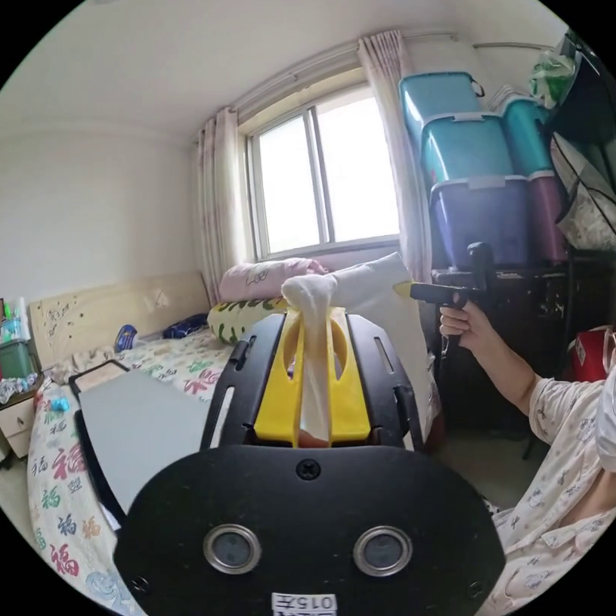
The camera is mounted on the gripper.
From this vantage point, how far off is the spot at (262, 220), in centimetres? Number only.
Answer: 294.3
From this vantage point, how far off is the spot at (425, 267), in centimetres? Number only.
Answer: 154.2
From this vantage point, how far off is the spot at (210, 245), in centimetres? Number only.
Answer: 289.5
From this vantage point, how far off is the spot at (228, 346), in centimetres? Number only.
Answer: 197.0
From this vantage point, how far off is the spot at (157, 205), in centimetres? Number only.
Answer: 259.3
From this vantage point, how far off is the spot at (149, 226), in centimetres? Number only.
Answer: 253.3
